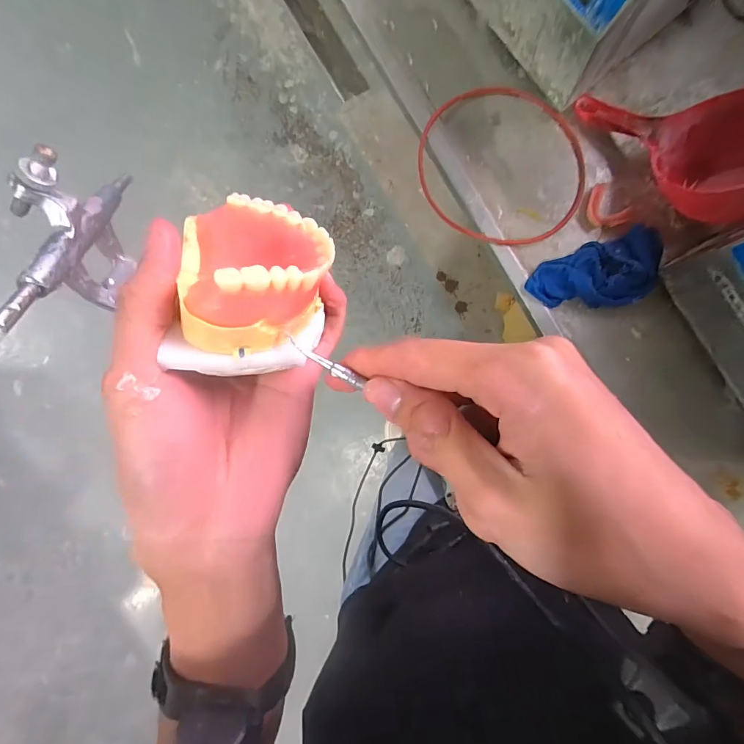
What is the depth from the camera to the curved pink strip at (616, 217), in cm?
55.5
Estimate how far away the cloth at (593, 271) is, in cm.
55.0
